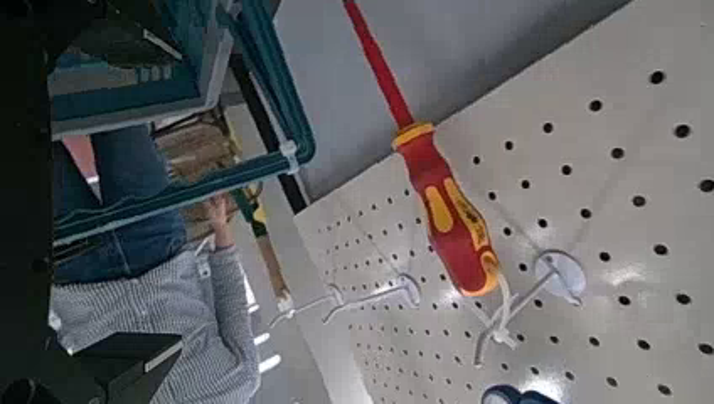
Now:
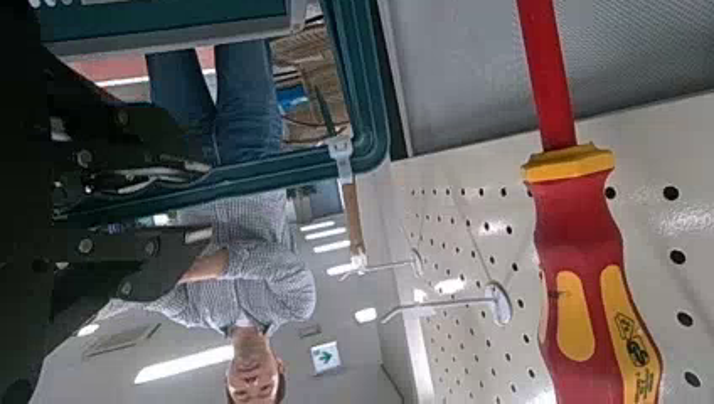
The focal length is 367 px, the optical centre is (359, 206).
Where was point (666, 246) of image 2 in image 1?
[485, 191]
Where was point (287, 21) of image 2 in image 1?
[201, 101]
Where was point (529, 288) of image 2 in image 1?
[426, 265]
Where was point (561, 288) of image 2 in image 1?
[430, 198]
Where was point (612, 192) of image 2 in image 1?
hidden
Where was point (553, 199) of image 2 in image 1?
[411, 152]
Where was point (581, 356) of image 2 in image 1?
[448, 227]
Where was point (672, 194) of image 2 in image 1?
[477, 160]
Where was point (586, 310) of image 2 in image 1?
[443, 203]
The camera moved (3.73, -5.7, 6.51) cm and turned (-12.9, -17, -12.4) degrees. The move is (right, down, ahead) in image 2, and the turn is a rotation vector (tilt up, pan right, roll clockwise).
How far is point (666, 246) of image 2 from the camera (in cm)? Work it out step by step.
Match in image 1: (485, 191)
Lens distortion: small
Without the rotation = (485, 191) rotated by (12.9, 17, 12.4) degrees = (641, 143)
Parallax in y = 143 - 246 = -103 px
Pixels from centre = 143 - 206 = -63 px
Depth = (focal length * move down - pixels from centre * move ahead) / parallax = (367 * (-5.7) - (-63) * 6.51) / (-103) = (-2091.9 - (-410.13)) / (-103) = -1681.77 / (-103) = 16.3 cm
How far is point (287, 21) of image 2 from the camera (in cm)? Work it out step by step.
Match in image 1: (201, 101)
Lens distortion: small
Without the rotation = (201, 101) rotated by (12.9, 17, 12.4) degrees = (344, -6)
Parallax in x = 344 - 287 = 57 px
Pixels from centre = 344 - 359 = -15 px
Depth = (focal length * move right - pixels from centre * move ahead) / parallax = (367 * 3.73 - (-15) * 6.51) / 57 = (1368.91 - (-97.65)) / 57 = 1466.56 / 57 = 25.7 cm
